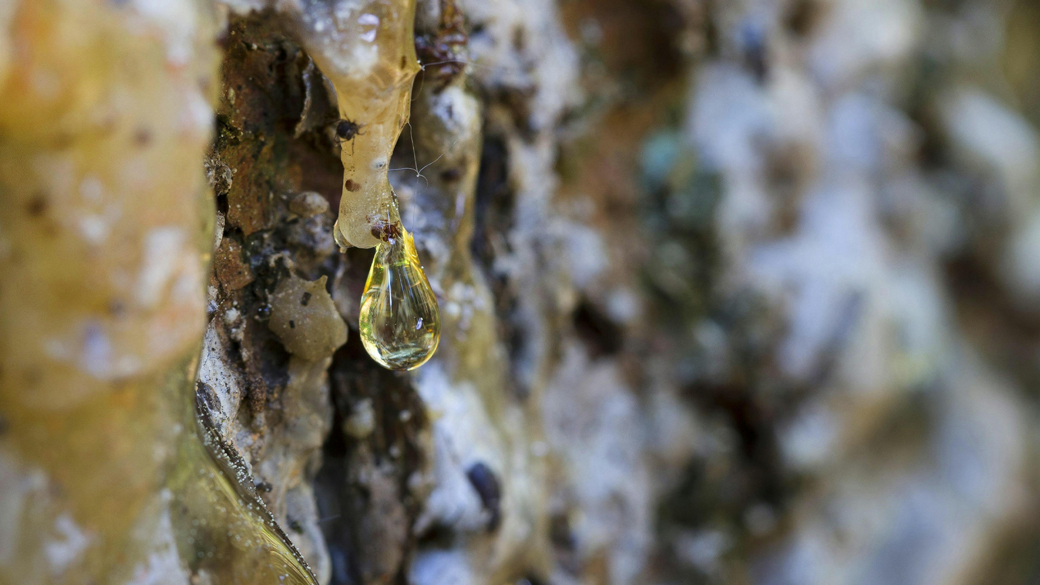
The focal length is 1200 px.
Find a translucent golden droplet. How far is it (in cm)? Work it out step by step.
Position in the image: (398, 307)
Edge pixels: (400, 228), (403, 369)
Size in pixels = √((403 − 400)² + (369 − 228)²) = 141 px
Real size ≈ 1.1 cm
Depth = focal length × real size / size in pixels = 1200 × 1.1 / 141 = 9.4 cm
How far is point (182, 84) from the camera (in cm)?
7.3
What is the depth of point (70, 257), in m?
0.07
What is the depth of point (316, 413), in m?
0.11
